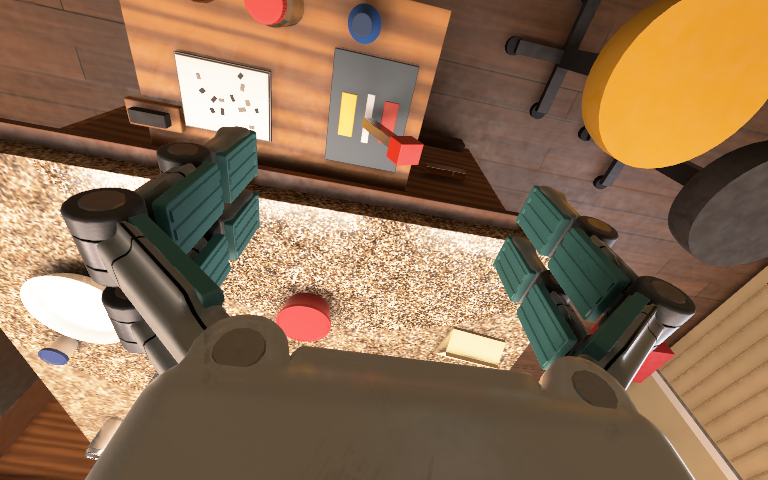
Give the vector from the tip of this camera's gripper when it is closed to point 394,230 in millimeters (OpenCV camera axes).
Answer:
(21, -6, 584)

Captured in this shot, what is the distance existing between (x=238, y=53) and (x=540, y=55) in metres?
1.22

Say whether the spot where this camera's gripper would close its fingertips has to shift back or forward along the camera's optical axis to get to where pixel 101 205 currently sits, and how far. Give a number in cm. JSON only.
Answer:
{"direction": "back", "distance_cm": 7.8}

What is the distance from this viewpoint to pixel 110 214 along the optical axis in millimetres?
69

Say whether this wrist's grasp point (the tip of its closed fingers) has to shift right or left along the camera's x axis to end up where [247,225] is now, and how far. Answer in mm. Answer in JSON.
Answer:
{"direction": "left", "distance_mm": 62}

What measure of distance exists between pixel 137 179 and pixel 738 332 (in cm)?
323.2

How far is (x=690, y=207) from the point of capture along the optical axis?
1.02 metres

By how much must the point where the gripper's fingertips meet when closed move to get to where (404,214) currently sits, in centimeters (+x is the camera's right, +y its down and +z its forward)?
(4.6, -4.5, 60.1)

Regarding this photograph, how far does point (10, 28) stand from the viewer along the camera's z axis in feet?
4.30

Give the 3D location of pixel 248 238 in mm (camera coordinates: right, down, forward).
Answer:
(-60, -1, 139)

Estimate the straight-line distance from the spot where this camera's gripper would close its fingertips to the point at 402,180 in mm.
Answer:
645

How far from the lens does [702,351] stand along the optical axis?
224.4 cm

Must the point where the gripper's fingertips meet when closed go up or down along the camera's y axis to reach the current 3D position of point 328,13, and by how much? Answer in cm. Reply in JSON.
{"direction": "up", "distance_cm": 40.4}

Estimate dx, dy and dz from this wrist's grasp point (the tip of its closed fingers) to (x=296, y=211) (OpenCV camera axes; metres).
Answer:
(-0.198, -0.048, 0.556)

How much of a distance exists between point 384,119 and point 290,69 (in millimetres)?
213

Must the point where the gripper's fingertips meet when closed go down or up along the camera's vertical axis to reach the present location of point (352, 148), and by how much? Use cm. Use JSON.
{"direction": "up", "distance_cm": 19.5}

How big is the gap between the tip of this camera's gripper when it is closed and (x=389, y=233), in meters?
0.59

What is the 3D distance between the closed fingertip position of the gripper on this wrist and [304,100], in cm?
62.0

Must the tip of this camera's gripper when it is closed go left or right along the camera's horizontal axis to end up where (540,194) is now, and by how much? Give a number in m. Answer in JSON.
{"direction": "right", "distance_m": 0.064}

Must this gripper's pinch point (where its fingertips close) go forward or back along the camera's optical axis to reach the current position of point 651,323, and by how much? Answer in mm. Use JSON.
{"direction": "back", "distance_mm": 65}
